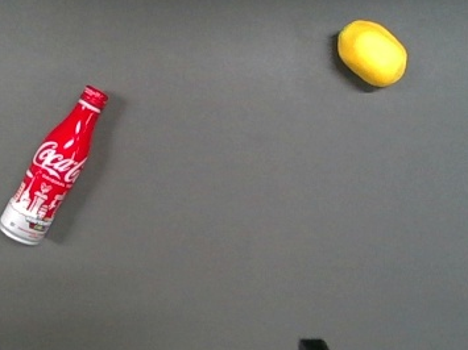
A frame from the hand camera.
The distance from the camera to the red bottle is five hundred forty-nine millimetres.
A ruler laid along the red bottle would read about one hundred eighty-eight millimetres.
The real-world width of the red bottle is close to fifty-one millimetres.
